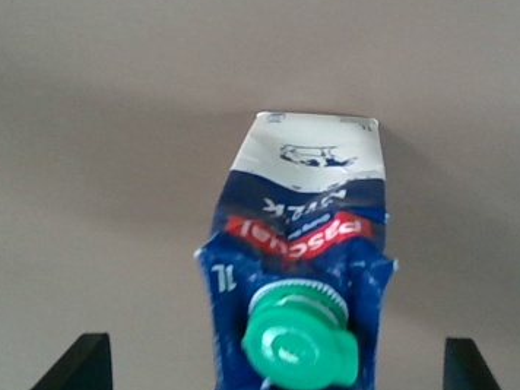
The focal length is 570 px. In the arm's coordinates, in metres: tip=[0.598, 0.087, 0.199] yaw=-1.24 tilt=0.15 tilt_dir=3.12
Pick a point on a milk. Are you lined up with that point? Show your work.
Milk: pixel (304, 275)
Going straight down, the gripper lands at: (284, 346)
Error right in the image ≈ 0.006 m
Error up in the image ≈ 0.016 m
Image right, in the arm's axes = (cos(yaw), sin(yaw)) = (cos(-1.24), sin(-1.24)) = (0.325, -0.946)
Image up, in the arm's axes = (-sin(yaw), cos(yaw)) = (0.946, 0.325)
Move = error right × image right + error up × image up = 0.006 × (0.325, -0.946) + 0.016 × (0.946, 0.325) = (0.017, 0.000) m
New position = tip + move = (0.598, 0.087) + (0.017, 0.000) = (0.615, 0.087) m
Distance to move = √(0.017² + 0.000²) = 0.017 m
Lined up (within 0.02 m)? 0.017 < 0.02, so yes
